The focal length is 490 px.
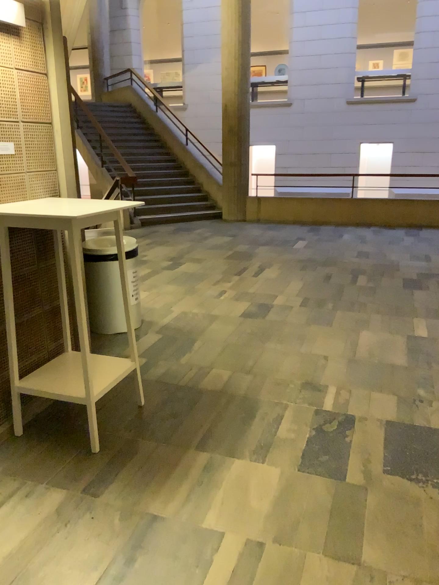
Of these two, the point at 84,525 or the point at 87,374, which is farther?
the point at 87,374

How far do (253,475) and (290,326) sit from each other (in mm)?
1956

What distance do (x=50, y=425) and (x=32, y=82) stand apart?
181cm

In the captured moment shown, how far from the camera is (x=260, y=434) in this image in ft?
8.30

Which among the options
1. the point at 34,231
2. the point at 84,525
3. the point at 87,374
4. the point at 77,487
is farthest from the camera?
the point at 34,231

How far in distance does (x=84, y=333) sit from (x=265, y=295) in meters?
2.83

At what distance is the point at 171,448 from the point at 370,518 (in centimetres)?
98

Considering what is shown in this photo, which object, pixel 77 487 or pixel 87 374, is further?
pixel 87 374

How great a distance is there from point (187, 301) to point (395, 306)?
1.93 meters

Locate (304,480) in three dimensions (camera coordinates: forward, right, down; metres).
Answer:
(2.17, 0.38, 0.86)

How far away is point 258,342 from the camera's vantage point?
3740 mm

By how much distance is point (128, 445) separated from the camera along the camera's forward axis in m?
2.45

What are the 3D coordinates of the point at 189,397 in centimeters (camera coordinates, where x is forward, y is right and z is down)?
(293, -17, 67)

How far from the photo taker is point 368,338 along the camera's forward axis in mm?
3756

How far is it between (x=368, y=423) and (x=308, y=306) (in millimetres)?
1994

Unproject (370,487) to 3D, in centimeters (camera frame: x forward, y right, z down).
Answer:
(213, 66, 88)

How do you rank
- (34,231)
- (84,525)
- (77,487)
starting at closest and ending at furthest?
(84,525) < (77,487) < (34,231)

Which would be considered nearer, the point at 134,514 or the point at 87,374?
the point at 134,514

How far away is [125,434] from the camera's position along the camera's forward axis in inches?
101

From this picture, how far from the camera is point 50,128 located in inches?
106

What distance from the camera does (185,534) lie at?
187 centimetres

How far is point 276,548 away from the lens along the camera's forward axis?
5.92 ft

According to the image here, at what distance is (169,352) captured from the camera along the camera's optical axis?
3.58 m
